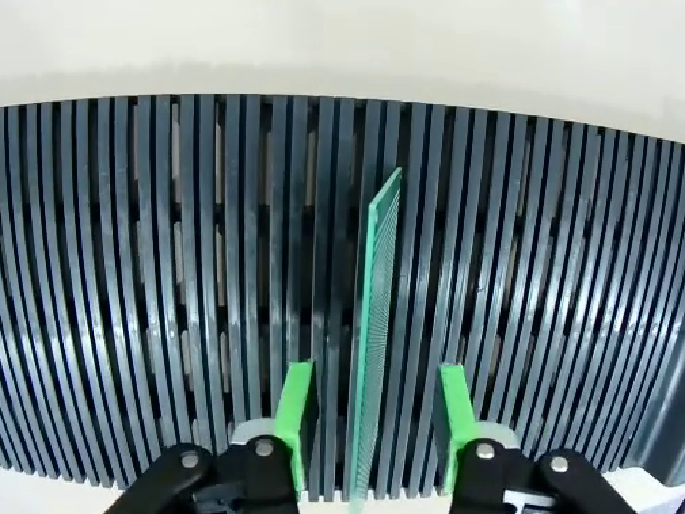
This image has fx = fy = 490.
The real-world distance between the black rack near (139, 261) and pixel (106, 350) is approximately 4 centimeters.
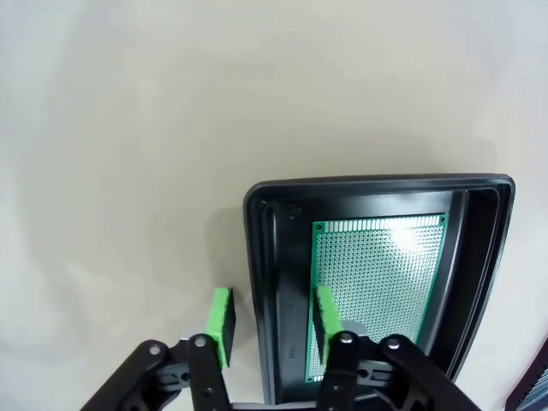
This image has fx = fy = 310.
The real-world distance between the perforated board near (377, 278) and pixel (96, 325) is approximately 18 centimeters.
